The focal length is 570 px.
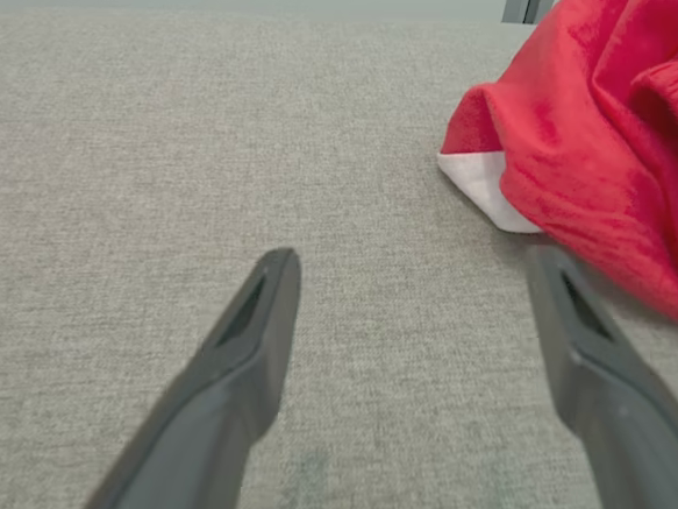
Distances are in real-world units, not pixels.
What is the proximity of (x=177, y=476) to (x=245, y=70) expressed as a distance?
26.1 cm

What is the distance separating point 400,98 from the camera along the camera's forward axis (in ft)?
0.913

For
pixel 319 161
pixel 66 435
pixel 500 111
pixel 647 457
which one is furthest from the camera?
pixel 319 161

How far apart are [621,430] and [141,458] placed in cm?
5.7

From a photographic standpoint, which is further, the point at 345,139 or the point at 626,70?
the point at 345,139

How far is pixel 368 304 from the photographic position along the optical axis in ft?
0.605

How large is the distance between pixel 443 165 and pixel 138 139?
0.126m

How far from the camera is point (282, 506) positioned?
0.475 ft

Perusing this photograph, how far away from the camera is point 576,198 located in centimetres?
17.3

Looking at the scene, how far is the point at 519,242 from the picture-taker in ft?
0.668

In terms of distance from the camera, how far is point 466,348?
0.173 meters

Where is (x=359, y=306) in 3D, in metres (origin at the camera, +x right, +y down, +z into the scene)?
(0.007, 0.016, 0.184)

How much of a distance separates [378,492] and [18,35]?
0.315 m

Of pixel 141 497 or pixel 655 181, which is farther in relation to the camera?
pixel 655 181

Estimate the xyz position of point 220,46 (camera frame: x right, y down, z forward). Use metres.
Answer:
(-0.065, -0.116, 0.324)

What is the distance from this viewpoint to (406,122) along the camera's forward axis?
260 millimetres

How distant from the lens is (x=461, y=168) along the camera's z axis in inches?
8.54

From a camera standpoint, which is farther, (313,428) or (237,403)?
(313,428)

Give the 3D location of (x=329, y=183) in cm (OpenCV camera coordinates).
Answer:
(-0.3, -2.8, 22.6)

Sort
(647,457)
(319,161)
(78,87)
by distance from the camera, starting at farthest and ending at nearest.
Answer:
(78,87), (319,161), (647,457)

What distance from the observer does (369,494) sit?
146 mm

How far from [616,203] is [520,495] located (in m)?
0.091

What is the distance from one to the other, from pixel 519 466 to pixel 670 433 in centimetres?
9.4
